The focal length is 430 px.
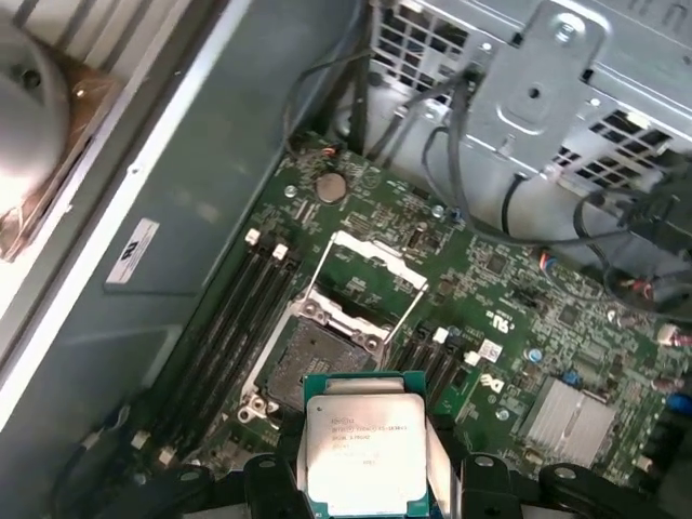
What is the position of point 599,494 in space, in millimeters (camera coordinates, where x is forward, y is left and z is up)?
(96, -58, -52)

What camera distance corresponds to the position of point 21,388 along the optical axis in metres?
0.140

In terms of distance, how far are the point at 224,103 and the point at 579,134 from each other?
0.668 ft

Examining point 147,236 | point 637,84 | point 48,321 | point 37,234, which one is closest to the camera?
point 48,321

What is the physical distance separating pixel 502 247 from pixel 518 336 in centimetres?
6.1

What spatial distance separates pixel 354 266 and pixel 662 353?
0.212 meters

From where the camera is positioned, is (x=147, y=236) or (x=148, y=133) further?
(x=147, y=236)

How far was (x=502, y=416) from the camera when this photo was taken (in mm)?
278

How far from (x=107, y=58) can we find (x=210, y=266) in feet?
0.615

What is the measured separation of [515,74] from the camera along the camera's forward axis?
0.213 metres

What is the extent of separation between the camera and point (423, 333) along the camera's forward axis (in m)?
0.273

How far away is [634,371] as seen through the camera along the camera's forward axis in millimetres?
281

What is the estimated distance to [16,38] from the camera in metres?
0.305

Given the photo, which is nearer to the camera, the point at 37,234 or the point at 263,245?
the point at 263,245

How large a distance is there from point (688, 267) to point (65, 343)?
347mm

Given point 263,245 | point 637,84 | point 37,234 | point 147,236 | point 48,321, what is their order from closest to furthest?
point 48,321 → point 147,236 → point 637,84 → point 263,245 → point 37,234

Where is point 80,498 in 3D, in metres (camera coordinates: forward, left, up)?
(0.259, 0.161, -0.143)

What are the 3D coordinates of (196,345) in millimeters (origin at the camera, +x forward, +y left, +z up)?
(285, 98, -54)

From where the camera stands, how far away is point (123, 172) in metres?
0.144

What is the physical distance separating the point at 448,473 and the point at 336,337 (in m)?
0.168

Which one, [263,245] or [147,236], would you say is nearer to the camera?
[147,236]

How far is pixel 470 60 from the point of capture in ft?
0.787

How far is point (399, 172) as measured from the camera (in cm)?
30.7
